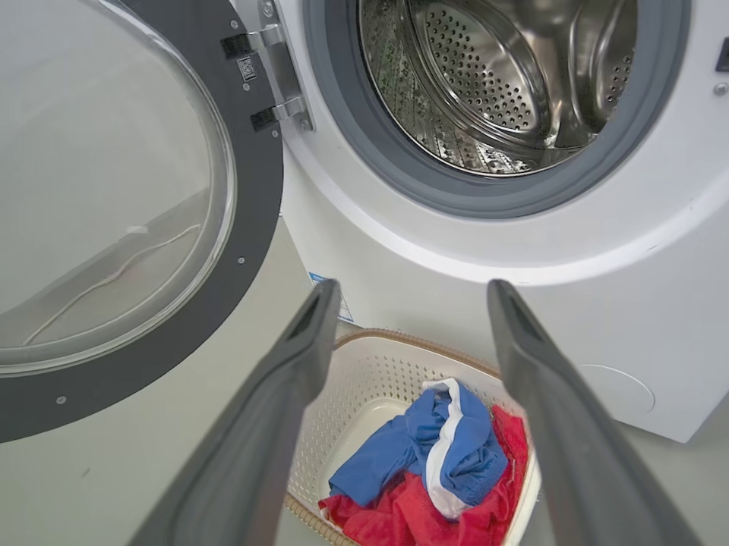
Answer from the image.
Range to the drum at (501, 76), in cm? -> 64.5
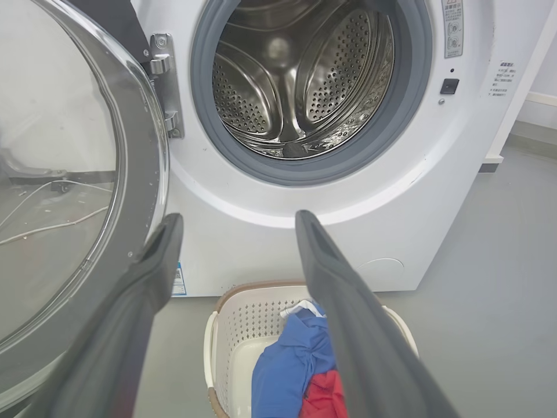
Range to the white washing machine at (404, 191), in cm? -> 51.1
